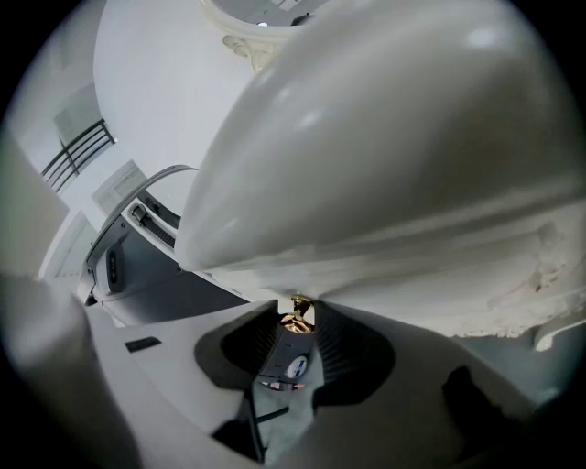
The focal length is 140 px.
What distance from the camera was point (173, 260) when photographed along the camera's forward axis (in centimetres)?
34.9

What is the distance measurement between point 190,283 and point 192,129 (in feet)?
2.268

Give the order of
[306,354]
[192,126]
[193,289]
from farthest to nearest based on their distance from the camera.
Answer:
[306,354] → [192,126] → [193,289]

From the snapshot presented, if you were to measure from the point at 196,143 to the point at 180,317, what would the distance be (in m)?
0.778

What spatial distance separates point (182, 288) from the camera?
1.151 feet

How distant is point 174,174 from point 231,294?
0.496m

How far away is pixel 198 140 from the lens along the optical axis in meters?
0.517

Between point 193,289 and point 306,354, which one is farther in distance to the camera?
point 306,354

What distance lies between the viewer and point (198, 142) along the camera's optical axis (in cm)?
52.8

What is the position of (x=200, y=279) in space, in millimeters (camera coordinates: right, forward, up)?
(-317, 393, -145)

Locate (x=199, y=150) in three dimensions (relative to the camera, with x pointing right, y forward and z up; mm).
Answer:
(-510, 573, 453)

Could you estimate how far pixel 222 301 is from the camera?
424 millimetres

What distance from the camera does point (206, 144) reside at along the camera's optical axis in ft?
1.709

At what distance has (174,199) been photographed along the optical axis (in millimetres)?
377

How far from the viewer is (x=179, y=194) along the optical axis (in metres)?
0.391

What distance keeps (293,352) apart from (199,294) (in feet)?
1.676

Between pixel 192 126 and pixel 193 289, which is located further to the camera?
pixel 192 126
